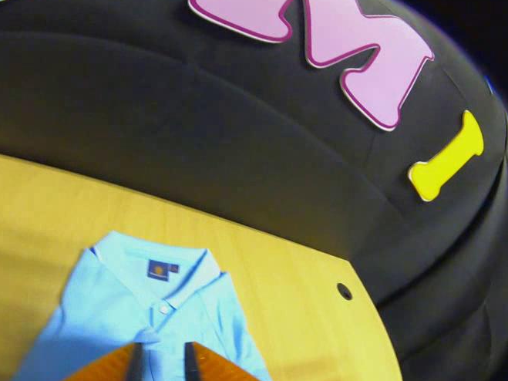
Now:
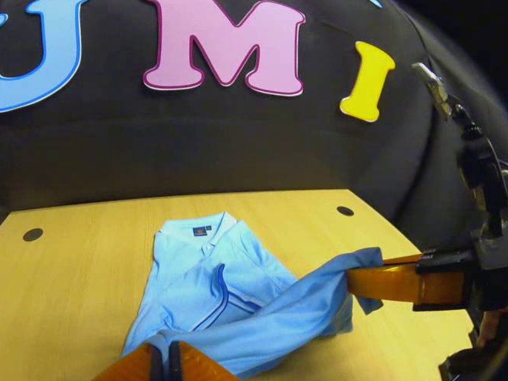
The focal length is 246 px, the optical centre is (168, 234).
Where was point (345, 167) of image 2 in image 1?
[363, 237]
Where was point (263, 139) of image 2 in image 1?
[308, 165]
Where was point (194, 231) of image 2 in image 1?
[150, 267]
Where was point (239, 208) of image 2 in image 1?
[226, 249]
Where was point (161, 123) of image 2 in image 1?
[180, 71]
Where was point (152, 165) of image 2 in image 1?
[129, 134]
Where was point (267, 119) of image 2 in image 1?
[332, 142]
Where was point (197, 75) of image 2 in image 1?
[283, 30]
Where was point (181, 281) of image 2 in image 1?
out of view
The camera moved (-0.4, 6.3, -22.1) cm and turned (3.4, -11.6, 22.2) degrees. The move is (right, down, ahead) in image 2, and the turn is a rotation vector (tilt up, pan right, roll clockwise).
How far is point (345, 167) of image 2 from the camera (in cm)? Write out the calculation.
Same point in image 1: (363, 237)
Lens distortion: too large to triangulate
Depth ≈ 57.3 cm
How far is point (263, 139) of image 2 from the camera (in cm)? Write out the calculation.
Same point in image 1: (308, 165)
Lens distortion: too large to triangulate
Depth ≈ 50.5 cm
